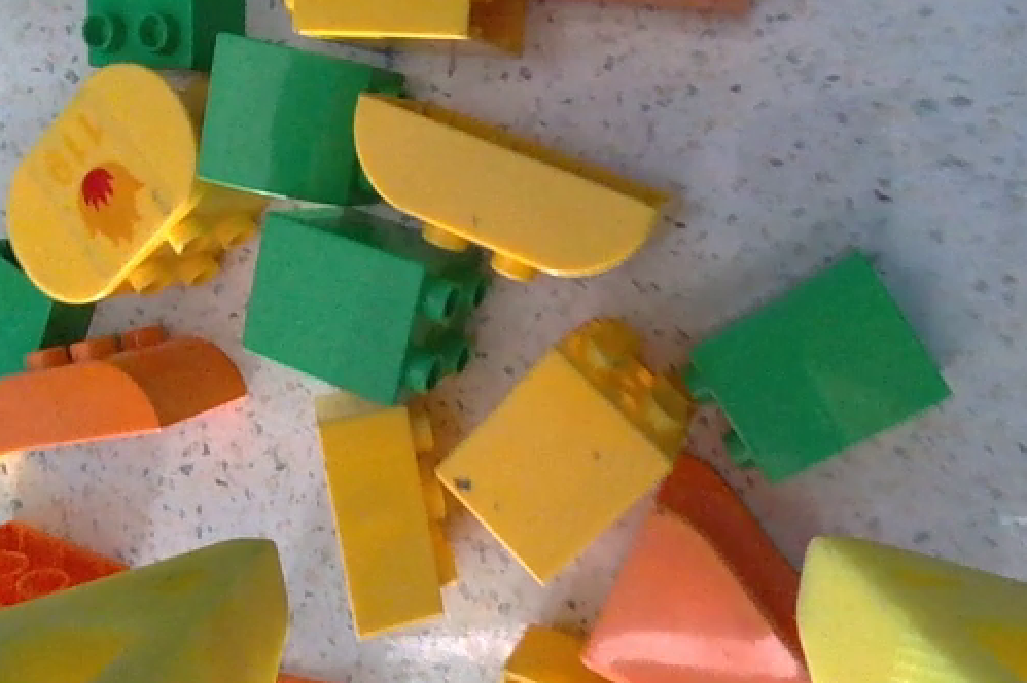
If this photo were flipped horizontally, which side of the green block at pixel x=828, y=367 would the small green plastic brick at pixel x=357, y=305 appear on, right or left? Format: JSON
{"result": "right"}

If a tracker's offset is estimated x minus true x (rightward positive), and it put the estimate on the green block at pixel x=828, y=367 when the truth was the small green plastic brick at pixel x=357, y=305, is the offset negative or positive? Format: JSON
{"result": "positive"}

